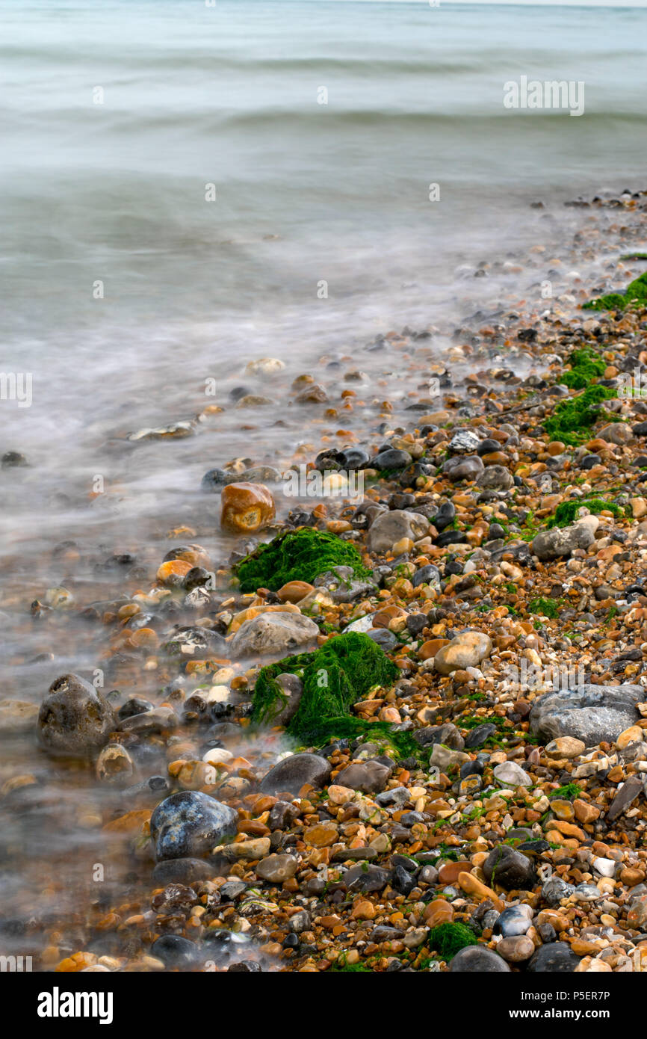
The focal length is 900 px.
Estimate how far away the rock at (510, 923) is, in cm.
262.7
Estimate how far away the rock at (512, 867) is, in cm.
277.3
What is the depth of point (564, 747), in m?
3.221
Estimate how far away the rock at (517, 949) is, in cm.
254.1
